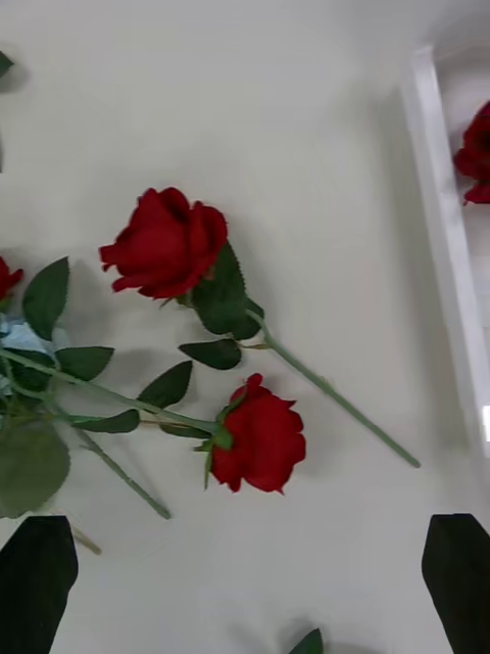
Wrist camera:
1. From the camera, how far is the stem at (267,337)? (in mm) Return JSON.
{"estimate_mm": 332}
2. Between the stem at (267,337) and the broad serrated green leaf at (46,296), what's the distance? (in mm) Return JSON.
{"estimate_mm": 181}
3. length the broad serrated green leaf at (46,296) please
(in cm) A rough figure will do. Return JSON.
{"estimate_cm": 6}
